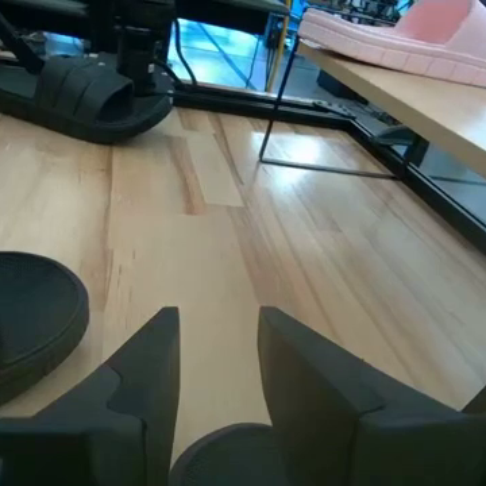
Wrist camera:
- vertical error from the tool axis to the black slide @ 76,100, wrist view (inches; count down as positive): -1.4
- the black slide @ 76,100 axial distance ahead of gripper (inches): 16.6
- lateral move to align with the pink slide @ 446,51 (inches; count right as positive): 8.6
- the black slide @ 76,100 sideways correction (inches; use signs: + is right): -5.2
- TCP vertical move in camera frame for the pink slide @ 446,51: up
